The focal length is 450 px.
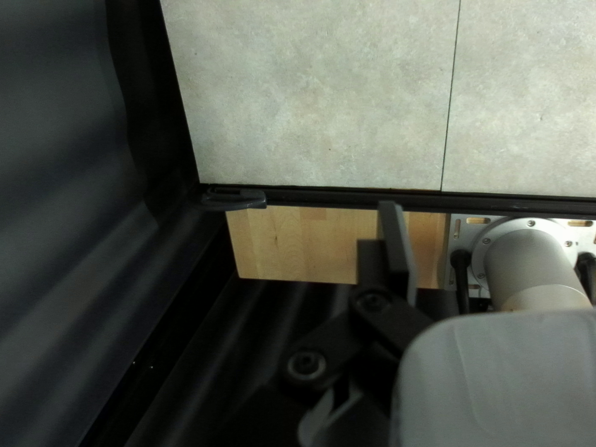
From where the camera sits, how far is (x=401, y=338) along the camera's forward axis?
3.62 inches

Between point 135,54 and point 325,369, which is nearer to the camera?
point 325,369

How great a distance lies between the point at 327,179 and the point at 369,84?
0.408 ft

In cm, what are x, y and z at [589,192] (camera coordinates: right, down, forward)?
(33.0, -3.5, 48.0)

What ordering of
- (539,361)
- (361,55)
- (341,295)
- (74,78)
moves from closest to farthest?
(539,361), (361,55), (74,78), (341,295)

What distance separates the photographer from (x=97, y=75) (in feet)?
1.916

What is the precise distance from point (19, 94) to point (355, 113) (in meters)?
0.351

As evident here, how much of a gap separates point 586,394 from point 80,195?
0.639 metres

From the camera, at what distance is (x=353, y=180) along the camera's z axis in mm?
535

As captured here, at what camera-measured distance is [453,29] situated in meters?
0.425

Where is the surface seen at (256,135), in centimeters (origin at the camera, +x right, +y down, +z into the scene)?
(-4.8, -10.3, 53.0)

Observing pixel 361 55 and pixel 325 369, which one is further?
pixel 361 55

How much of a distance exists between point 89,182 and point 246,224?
0.216 meters

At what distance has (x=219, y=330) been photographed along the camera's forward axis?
34.78 inches

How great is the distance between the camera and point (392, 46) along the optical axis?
0.446 meters

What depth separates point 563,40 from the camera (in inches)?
16.11

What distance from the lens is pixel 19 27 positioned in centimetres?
46.8

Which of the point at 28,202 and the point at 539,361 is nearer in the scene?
the point at 539,361

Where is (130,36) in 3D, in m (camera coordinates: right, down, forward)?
(-0.225, -0.253, 0.622)

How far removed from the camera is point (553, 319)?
0.075 metres

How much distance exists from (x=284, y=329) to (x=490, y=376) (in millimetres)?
809

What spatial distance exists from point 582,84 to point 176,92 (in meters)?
0.465

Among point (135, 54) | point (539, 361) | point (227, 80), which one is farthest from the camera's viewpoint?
point (135, 54)
